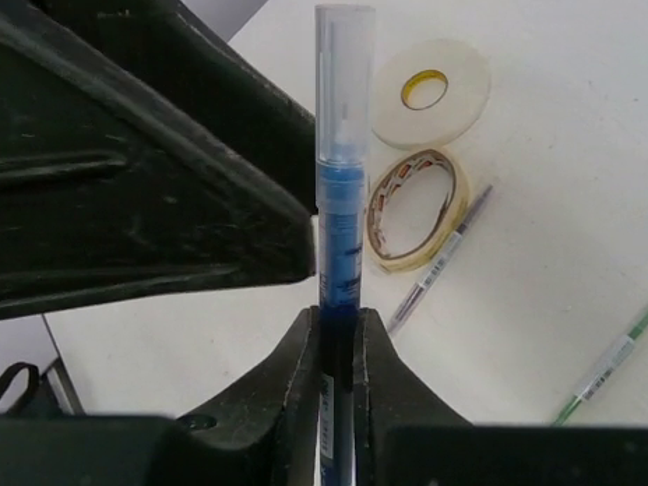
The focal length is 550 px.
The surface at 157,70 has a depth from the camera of 12.7 centimetres.
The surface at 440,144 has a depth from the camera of 44.1 centimetres.
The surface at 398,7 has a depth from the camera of 53.5 centimetres.
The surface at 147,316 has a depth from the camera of 52.4 centimetres.
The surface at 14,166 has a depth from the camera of 10.5 centimetres.
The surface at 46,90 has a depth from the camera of 9.9 centimetres.
